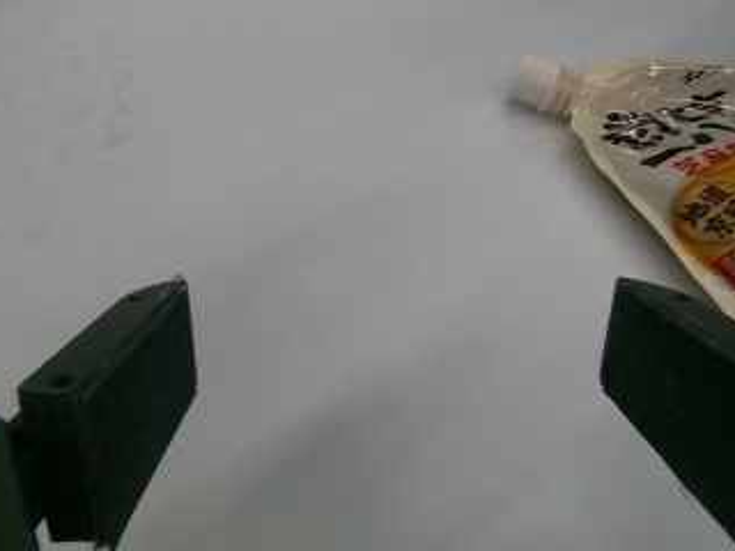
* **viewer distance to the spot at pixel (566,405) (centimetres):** 14.3
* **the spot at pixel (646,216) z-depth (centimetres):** 17.2
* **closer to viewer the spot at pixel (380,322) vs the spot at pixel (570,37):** spot at pixel (380,322)
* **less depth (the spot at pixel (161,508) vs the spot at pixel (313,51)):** spot at pixel (161,508)
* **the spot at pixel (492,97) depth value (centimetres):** 22.3
